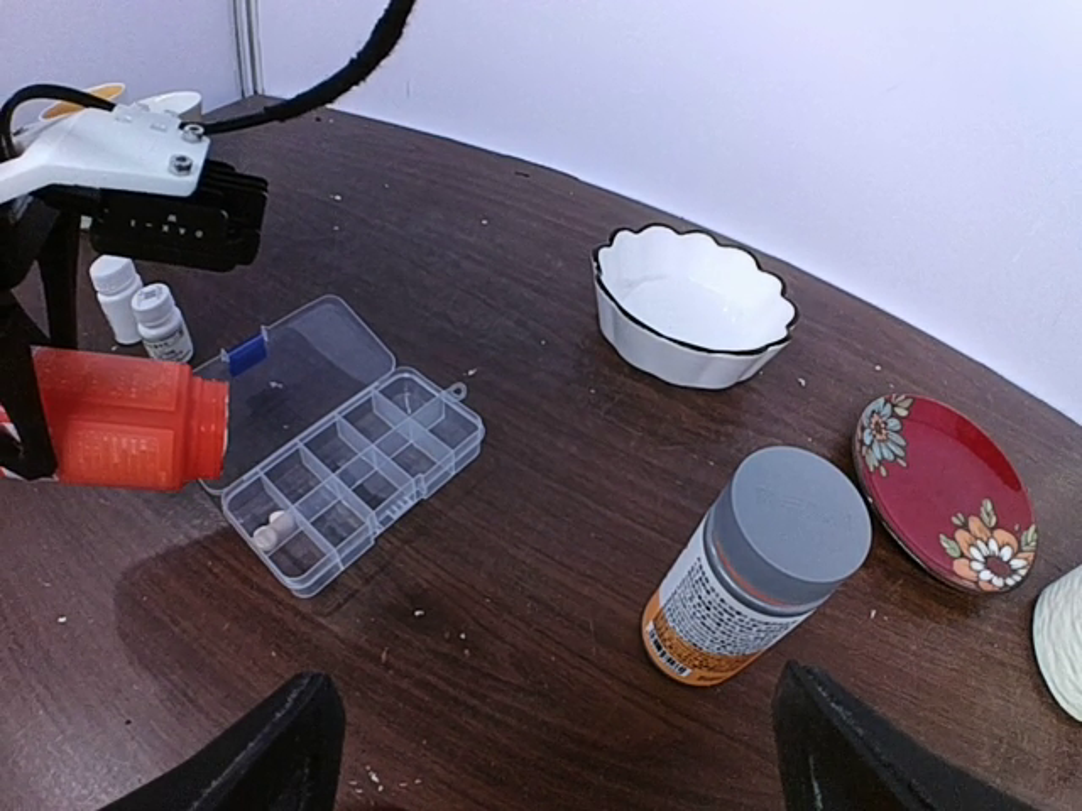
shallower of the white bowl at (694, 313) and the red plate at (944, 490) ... The red plate
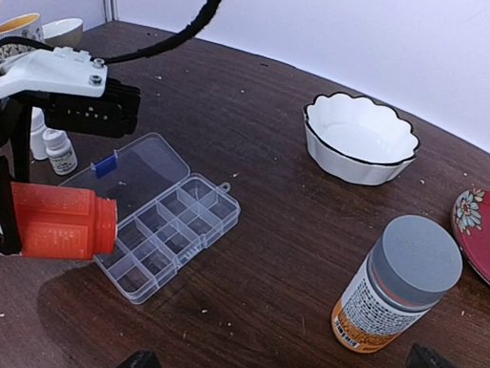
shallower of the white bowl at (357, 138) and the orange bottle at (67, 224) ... The orange bottle
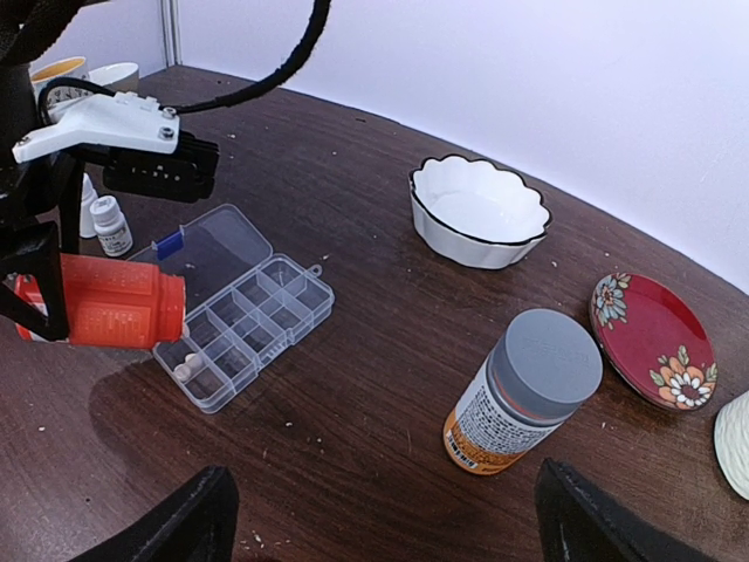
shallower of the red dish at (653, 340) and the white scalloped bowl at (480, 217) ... The red dish
